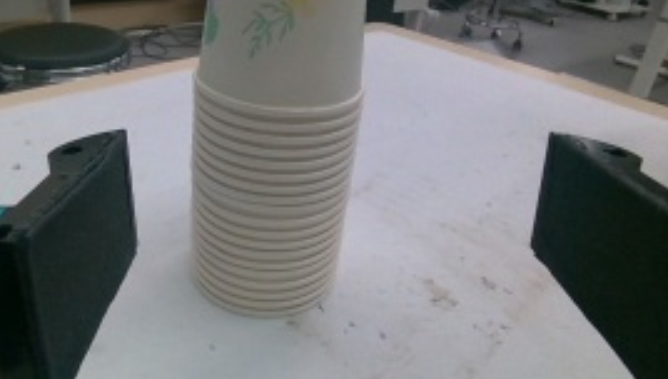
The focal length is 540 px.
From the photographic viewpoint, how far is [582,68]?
9.915 ft

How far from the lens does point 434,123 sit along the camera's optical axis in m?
0.468

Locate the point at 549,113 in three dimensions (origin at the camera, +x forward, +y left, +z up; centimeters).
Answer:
(52.7, -20.3, 7.3)

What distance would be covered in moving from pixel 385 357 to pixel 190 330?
0.272ft

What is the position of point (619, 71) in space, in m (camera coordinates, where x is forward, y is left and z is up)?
(3.054, -1.551, 0.653)

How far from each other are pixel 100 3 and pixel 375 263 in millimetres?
2581

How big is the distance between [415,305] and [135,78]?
331 millimetres

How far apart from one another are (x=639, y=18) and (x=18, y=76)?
4965 millimetres

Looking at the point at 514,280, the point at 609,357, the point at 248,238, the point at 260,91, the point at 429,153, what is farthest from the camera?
the point at 429,153

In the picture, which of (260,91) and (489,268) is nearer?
(260,91)

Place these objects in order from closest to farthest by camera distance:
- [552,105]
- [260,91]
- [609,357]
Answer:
1. [260,91]
2. [609,357]
3. [552,105]

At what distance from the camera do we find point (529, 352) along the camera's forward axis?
0.824ft

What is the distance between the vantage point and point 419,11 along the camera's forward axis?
2.800 m

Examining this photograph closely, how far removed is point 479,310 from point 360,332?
6.3 cm

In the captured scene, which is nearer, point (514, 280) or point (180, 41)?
point (514, 280)

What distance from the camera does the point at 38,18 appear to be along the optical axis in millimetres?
1691

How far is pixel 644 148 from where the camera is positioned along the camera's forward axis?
1.592ft

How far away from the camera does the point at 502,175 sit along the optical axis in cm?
39.8

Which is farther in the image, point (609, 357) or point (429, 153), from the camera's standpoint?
point (429, 153)

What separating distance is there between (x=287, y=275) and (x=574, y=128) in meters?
0.367

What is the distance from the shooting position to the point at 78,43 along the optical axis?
1133 mm

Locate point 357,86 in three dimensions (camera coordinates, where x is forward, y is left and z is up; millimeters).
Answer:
(214, -9, 41)

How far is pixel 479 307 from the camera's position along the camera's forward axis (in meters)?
0.272
